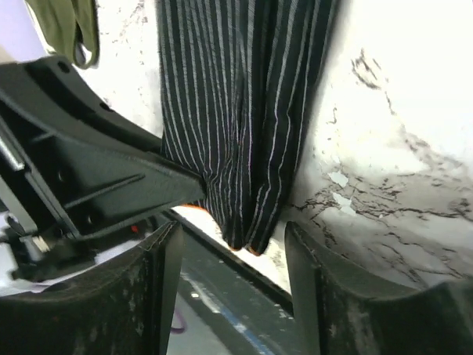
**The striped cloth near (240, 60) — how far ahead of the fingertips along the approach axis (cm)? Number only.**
3.4

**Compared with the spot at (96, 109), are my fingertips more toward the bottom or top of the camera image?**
bottom

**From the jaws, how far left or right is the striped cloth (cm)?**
right 0.4

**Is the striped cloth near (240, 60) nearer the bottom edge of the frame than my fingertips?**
no

